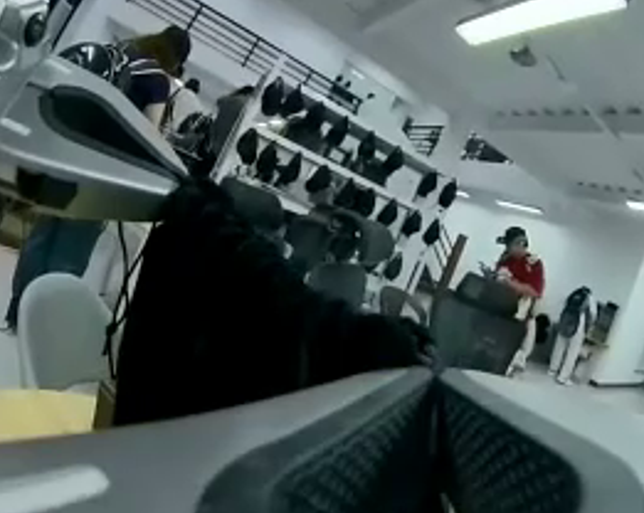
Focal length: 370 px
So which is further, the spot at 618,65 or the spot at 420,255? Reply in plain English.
Between the spot at 420,255 and the spot at 618,65, the one that lies farther from the camera is the spot at 420,255.
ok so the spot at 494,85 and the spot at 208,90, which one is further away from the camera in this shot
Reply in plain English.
For the spot at 494,85 versus the spot at 208,90, the deeper object is the spot at 208,90.
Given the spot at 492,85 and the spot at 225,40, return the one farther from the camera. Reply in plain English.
From the camera's viewpoint, the farther of the spot at 492,85 and the spot at 225,40 is the spot at 225,40.
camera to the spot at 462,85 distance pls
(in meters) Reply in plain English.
The estimated depth of the spot at 462,85 from the camera is 3.46 metres.
